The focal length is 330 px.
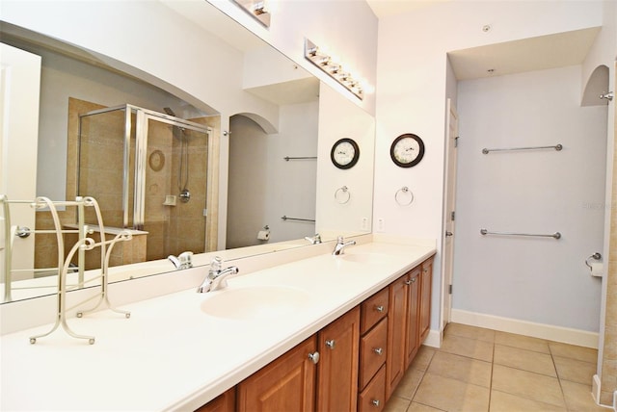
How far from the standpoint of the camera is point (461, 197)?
3.25 m

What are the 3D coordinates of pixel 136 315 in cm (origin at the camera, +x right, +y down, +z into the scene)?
(-49, 31, 94)

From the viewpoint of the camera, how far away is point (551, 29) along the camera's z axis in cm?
235

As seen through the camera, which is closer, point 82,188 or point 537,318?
point 82,188

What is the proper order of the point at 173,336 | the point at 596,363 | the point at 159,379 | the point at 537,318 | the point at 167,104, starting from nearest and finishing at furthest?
1. the point at 159,379
2. the point at 173,336
3. the point at 167,104
4. the point at 596,363
5. the point at 537,318

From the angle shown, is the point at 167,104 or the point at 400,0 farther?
the point at 400,0

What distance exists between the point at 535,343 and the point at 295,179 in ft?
8.31

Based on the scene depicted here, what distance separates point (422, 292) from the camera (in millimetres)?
2352

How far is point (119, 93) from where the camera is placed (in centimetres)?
104

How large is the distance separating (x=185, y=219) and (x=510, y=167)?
2.95 meters

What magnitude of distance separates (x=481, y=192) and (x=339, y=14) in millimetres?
2052

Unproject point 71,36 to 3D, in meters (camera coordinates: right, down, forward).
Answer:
(-0.65, -0.47, 0.91)

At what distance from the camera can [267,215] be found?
1793mm

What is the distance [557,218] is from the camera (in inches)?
113

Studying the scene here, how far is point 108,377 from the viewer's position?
610mm

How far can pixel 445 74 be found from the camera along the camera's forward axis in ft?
8.82

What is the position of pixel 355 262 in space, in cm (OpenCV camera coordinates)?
(29, 35, 204)

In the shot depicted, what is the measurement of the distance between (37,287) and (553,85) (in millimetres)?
3709

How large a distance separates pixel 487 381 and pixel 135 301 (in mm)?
2237

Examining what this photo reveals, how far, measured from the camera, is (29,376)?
0.61 meters

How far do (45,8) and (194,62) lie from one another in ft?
1.66

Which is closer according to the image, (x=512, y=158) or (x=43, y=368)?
(x=43, y=368)

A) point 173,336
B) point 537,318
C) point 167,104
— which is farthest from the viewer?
point 537,318
